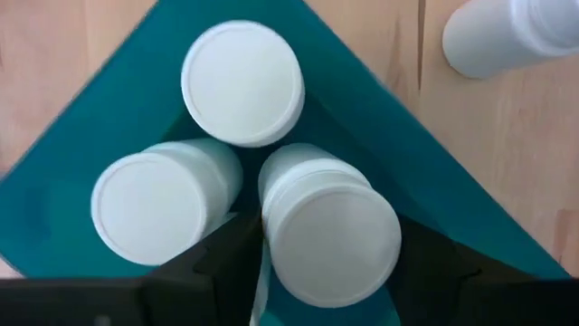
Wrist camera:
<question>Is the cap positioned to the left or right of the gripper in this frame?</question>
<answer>left</answer>
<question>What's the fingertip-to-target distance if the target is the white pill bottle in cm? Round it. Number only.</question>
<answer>3</answer>
